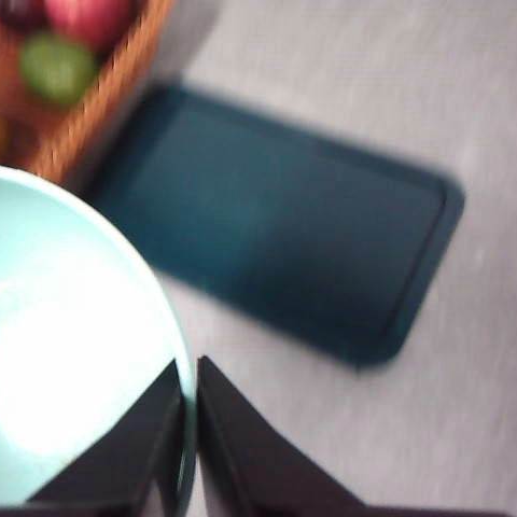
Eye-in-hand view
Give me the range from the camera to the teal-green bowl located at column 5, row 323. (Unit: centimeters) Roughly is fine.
15 cm
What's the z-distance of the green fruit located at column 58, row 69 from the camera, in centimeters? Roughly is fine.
38 cm
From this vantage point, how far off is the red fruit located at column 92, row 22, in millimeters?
383 mm
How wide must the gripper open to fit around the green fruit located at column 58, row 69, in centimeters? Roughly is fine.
6 cm
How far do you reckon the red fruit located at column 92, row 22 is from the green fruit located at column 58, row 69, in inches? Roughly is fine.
2 in
